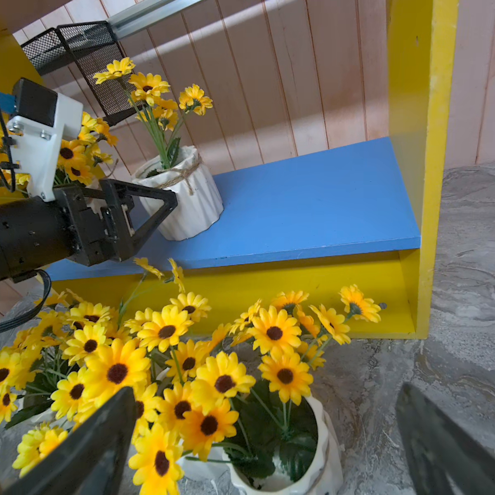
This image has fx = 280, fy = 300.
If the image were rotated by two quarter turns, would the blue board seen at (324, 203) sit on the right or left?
Left.
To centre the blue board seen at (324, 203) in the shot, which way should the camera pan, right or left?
Right.
